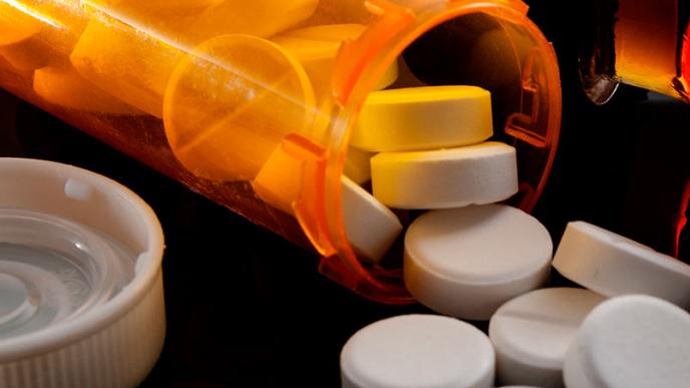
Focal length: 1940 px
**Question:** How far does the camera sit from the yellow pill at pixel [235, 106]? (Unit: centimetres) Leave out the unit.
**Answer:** 15.6

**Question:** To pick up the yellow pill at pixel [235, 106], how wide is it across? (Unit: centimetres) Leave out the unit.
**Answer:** 1.2

